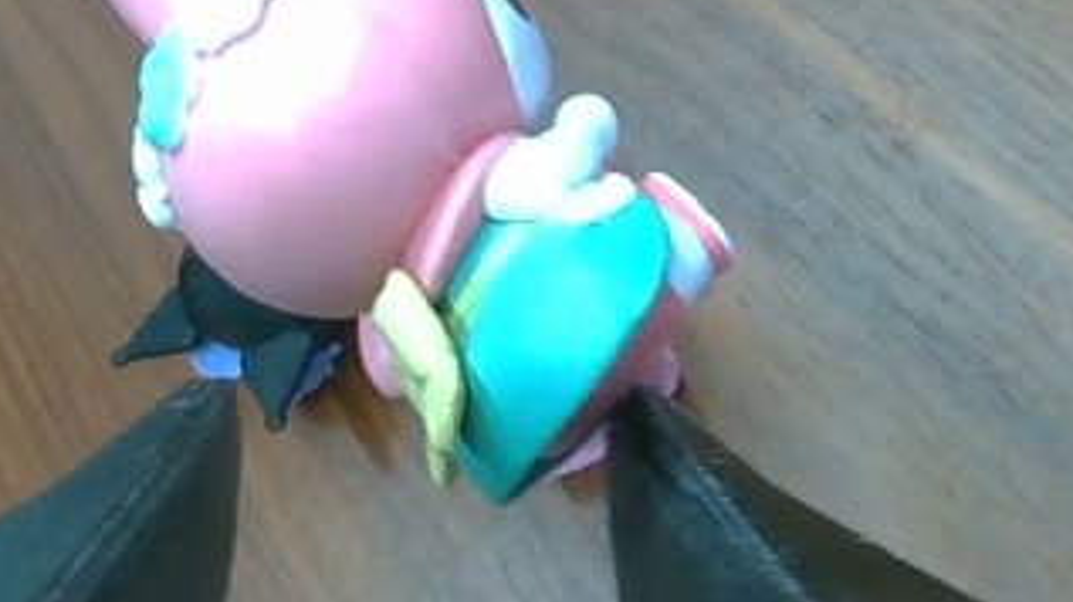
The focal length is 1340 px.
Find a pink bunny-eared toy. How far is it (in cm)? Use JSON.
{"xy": [350, 143], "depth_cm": 11.5}
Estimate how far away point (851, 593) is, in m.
0.086
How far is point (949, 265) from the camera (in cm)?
23.5
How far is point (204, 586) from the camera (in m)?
0.124
